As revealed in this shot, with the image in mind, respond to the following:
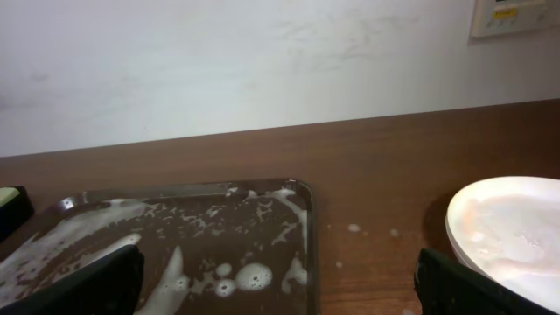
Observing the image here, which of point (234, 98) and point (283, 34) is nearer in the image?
point (283, 34)

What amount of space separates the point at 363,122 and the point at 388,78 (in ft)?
0.322

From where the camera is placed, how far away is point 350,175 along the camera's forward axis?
17.03 inches

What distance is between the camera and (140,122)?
637 mm

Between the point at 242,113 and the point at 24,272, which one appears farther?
the point at 242,113

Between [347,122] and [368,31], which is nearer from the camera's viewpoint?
[368,31]

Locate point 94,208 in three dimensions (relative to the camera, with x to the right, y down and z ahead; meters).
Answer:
(-0.286, 0.081, 0.440)

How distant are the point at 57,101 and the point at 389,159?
2.295 ft

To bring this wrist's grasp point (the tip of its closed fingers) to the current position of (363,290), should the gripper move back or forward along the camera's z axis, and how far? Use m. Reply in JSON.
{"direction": "forward", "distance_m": 0.169}

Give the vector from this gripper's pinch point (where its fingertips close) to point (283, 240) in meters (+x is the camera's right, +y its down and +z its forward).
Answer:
(0.008, 0.062, 0.234)

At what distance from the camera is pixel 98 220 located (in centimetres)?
41.1

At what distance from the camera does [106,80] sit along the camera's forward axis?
0.595m

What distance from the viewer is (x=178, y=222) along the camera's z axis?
0.382m

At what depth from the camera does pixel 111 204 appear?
443mm

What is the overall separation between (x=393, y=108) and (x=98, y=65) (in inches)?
24.40

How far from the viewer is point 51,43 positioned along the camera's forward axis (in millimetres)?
563

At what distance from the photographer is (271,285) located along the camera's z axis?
0.915 feet

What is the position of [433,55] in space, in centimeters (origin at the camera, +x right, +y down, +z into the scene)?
(30.1, -19.5, 54.3)

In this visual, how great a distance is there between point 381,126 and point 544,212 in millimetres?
300

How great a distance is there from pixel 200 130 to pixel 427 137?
0.462 metres

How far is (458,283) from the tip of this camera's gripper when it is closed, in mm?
52

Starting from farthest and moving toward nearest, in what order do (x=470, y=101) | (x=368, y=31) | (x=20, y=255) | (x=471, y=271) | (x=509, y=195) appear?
(x=470, y=101), (x=368, y=31), (x=20, y=255), (x=509, y=195), (x=471, y=271)

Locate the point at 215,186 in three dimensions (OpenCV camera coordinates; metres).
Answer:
(-0.094, 0.046, 0.434)

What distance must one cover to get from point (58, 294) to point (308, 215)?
31.3cm

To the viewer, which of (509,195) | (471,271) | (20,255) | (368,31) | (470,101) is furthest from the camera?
(470,101)

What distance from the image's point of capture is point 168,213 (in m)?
0.403

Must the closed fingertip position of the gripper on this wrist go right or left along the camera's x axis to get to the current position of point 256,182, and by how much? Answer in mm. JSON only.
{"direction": "left", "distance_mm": 31}
